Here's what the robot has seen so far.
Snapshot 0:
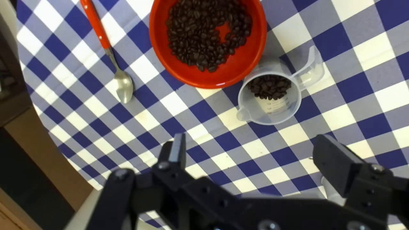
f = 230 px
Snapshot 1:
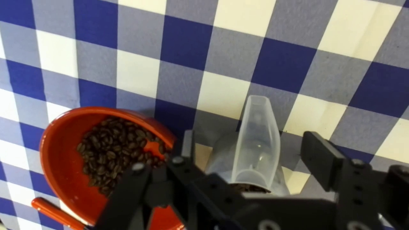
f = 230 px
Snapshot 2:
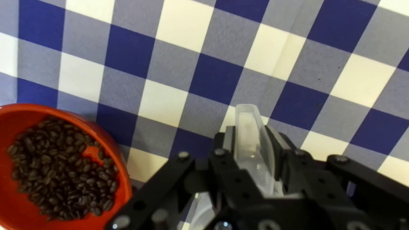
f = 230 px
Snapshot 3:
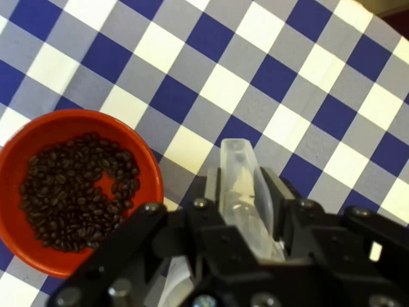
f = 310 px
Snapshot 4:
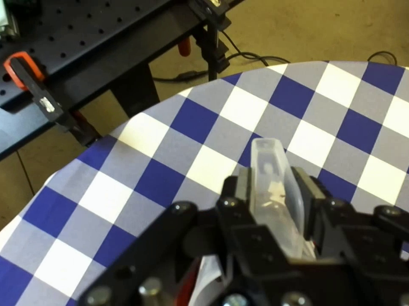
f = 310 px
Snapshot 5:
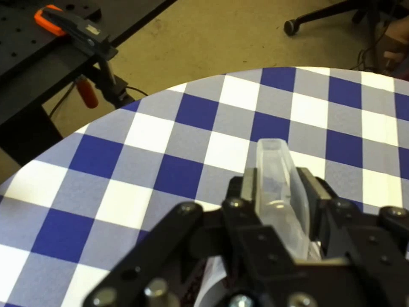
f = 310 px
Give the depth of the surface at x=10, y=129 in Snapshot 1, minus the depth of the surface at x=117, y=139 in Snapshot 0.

-27.4 cm

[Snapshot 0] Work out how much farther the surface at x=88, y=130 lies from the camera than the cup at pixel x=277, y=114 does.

20.7 cm

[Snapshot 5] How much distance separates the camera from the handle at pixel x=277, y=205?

15.0 cm

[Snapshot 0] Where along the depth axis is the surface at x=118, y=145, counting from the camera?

59.2 cm

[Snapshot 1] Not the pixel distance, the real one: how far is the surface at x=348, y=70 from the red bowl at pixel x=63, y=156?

29.4 cm

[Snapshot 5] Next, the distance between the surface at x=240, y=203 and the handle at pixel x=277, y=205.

3.3 cm

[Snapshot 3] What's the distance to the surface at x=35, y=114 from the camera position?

33.4 cm

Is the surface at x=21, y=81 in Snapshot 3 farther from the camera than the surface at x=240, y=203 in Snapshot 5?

Yep

